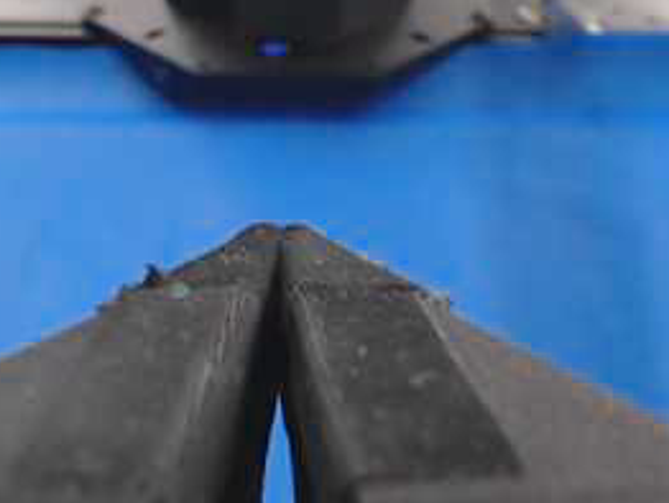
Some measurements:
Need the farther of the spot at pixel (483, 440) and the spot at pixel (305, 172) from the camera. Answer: The spot at pixel (305, 172).
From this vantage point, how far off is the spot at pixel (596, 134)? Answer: Approximately 75.5 cm.
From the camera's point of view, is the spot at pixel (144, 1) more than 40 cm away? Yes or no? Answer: Yes.
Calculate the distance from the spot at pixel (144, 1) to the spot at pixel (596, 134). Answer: Approximately 22.9 cm.
